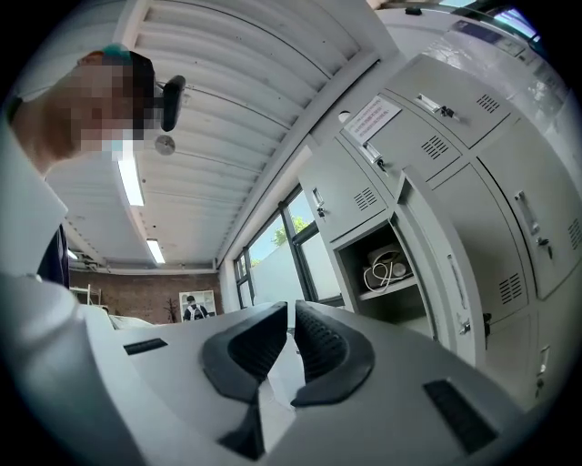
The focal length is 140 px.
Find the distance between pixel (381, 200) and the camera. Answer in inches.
15.7in
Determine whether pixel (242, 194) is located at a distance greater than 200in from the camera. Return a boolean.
False
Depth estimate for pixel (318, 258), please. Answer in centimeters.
154.7cm
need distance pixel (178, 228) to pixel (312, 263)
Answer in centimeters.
264.3cm
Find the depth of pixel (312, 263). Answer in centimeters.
161.6cm
